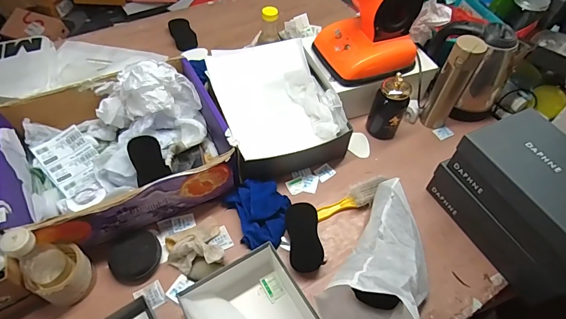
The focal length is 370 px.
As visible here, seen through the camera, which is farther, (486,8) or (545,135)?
(486,8)

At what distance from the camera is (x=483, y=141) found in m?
0.667

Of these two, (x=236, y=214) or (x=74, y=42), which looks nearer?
(x=236, y=214)

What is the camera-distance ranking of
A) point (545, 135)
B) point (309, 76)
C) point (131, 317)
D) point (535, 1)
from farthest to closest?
1. point (535, 1)
2. point (309, 76)
3. point (545, 135)
4. point (131, 317)

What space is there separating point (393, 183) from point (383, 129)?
0.575 feet

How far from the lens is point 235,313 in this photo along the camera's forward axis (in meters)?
0.625

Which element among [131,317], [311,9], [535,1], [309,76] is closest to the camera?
[131,317]

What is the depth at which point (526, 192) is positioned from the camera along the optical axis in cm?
60.9

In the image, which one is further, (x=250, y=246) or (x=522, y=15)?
(x=522, y=15)

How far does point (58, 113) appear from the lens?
80.2 centimetres

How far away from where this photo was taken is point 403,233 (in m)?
0.652

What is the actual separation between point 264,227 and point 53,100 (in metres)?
0.526

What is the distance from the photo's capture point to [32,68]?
96.6cm

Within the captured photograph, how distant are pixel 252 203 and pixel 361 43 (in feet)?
1.482

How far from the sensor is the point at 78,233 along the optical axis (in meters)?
0.626

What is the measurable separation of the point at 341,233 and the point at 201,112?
0.408m

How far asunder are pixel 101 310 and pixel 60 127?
0.418 meters

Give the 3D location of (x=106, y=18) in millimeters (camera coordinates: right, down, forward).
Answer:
(-1115, -892, 2314)

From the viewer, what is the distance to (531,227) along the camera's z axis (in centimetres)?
61.8

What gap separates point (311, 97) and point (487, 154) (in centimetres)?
39.3

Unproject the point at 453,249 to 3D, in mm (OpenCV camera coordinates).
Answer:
(351, 185, 751)

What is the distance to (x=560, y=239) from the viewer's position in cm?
57.7

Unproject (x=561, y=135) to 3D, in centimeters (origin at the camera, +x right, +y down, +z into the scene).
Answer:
(51.5, -4.5, 67.7)
